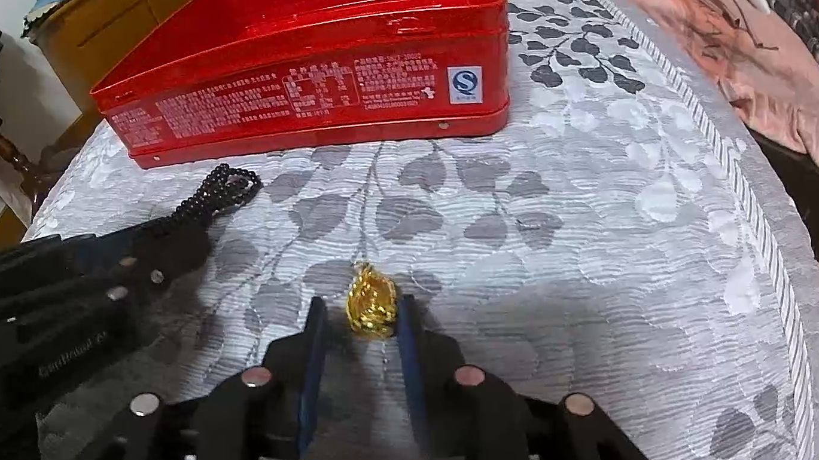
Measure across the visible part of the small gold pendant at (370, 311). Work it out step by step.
True size ≈ 2.2 cm
Opposite edges: (365, 333), (379, 273)
Apparent size = √((379 − 365)² + (333 − 273)²) = 62 px
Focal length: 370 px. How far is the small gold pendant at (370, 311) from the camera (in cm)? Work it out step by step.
Depth = focal length × true size / apparent size = 370 × 2.2 / 62 = 13.1 cm
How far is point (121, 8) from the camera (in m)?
1.092
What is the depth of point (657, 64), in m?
0.186
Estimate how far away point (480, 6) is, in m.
0.122
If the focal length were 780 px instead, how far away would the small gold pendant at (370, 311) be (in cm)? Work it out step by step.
Depth = focal length × true size / apparent size = 780 × 2.2 / 62 = 27.7 cm
